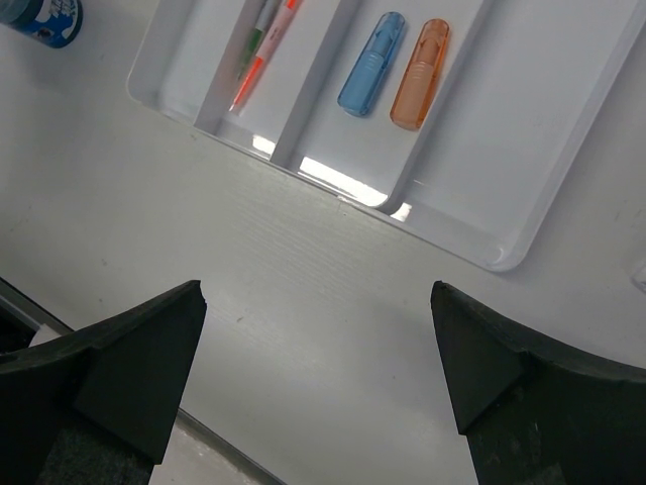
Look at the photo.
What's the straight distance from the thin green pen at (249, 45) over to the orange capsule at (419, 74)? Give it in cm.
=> ~15.5 cm.
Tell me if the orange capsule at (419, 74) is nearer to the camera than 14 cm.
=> Nope.
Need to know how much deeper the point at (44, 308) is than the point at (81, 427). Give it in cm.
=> ~34.9 cm.
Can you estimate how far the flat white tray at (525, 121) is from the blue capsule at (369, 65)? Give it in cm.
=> ~12.7 cm.
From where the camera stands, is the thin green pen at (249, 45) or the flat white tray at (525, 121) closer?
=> The flat white tray.
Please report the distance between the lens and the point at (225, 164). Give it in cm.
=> ~36.6 cm.
